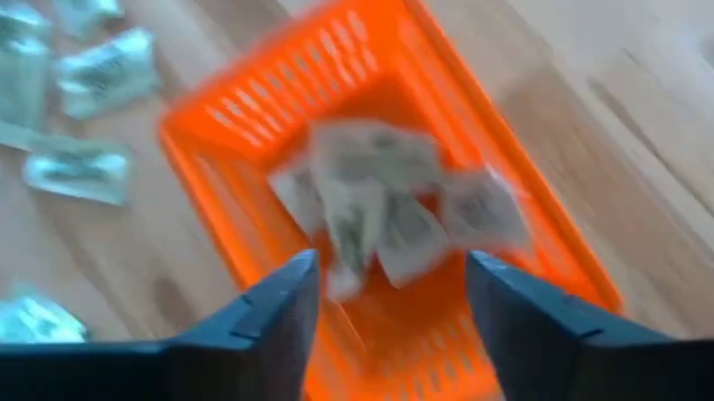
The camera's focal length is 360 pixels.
Query: how far is the hand from the orange bin at x=360, y=61 at the finger tips
[metres]
Result: 0.108 meters
Query: For the TCP to reach the packet at x=107, y=76, what translation is needed in the TCP frame, in metres?
Result: 0.160 meters to the left; 0.051 meters up; 0.127 meters forward
